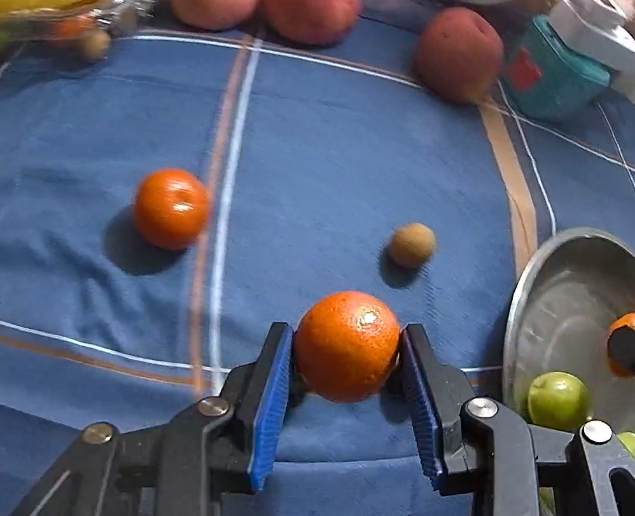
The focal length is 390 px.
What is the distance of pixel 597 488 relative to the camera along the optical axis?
0.05 metres

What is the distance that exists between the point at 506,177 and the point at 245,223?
195 millimetres

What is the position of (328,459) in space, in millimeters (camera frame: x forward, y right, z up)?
(173, 4, -98)

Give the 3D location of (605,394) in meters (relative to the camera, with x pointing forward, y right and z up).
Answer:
(0.228, 0.218, -0.111)

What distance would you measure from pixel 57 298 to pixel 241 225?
10.7 cm

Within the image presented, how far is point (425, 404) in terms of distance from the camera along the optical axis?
0.269 feet

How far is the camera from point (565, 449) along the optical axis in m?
0.06

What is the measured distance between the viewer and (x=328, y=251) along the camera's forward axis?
214 millimetres

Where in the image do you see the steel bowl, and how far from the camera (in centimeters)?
[558,285], 24.6 centimeters

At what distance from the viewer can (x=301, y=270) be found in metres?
0.21

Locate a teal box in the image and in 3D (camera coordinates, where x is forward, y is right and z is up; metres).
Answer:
(558, 76), at (0.271, 0.214, 0.159)

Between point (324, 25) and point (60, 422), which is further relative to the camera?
point (324, 25)

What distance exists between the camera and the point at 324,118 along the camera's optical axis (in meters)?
0.25

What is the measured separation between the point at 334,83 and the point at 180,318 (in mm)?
192

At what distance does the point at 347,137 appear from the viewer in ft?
0.80

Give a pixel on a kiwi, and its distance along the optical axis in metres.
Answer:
(412, 244), 0.206 metres

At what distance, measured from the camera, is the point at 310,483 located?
165mm

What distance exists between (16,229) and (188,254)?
0.340 feet

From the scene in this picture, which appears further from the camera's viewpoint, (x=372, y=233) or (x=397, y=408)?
(x=372, y=233)

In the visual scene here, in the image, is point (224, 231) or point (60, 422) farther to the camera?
point (224, 231)

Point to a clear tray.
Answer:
[28, 28]
